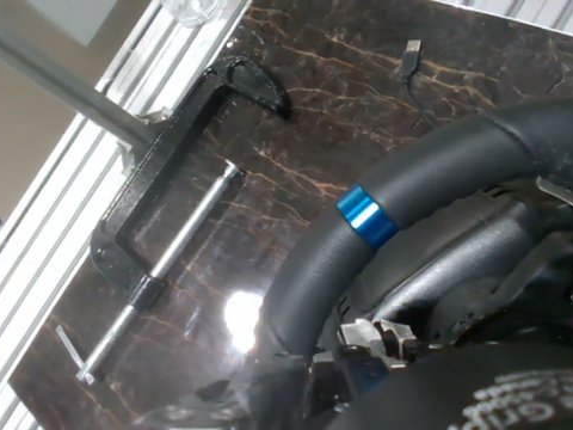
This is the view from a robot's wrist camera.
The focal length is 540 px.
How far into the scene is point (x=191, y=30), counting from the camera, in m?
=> 0.703 metres
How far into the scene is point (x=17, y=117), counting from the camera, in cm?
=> 175.4 centimetres
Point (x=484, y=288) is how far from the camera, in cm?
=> 28.1 centimetres
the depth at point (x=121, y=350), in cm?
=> 58.1 centimetres
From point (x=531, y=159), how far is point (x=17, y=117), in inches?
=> 72.7 inches
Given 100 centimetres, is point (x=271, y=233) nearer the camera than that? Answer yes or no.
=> yes
